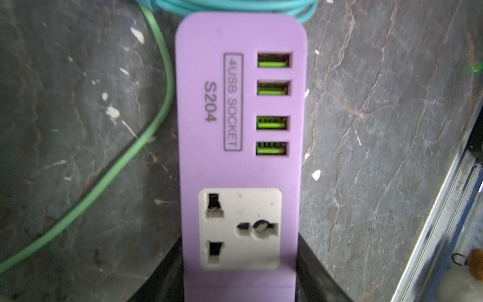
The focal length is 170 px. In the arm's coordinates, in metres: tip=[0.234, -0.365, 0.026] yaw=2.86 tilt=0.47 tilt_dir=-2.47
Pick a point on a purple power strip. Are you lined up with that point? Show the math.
Purple power strip: at (240, 104)
Going straight down, the gripper lands at: (233, 225)
Offset right in the image ≈ -0.006 m (as if seen from straight overhead; perspective puts the point's pixel right of the landing spot)
Offset up in the image ≈ 0.068 m
Image right, in the arm's axes = (cos(yaw), sin(yaw)) = (cos(2.86), sin(2.86)) = (-0.961, 0.278)
Image up, in the arm's axes = (-sin(yaw), cos(yaw)) = (-0.278, -0.961)
Move = offset right * image right + offset up * image up = -0.006 * (-0.961, 0.278) + 0.068 * (-0.278, -0.961) = (-0.013, -0.067) m
New position = tip + move = (0.234, -0.365) + (-0.013, -0.067) = (0.221, -0.432) m
Distance to move = sqrt((-0.013)^2 + (-0.067)^2) = 0.068 m
Lined up (within 0.02 m)? 0.068 >= 0.02, so no
